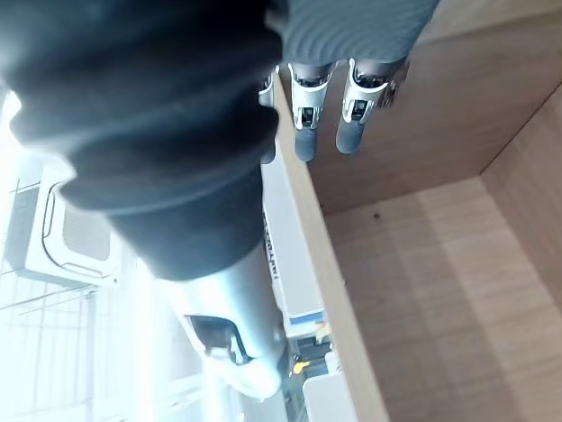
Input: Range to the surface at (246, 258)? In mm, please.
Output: 80 mm
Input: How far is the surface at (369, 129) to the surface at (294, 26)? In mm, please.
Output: 325 mm
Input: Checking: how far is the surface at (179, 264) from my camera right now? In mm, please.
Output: 70 mm
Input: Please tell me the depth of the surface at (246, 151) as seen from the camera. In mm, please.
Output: 63 mm
